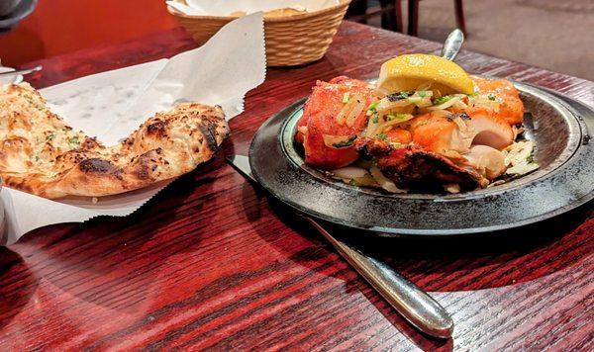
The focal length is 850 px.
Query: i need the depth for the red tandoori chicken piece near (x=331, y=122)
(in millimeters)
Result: 618 mm.
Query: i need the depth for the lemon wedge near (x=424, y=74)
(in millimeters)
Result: 611 mm.
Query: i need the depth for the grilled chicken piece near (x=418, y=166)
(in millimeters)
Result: 564 mm.
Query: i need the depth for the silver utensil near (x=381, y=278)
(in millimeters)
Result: 520 mm.
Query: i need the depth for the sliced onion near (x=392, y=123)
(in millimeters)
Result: 600 mm.
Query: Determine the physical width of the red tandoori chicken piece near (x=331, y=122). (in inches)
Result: 1.7 in.
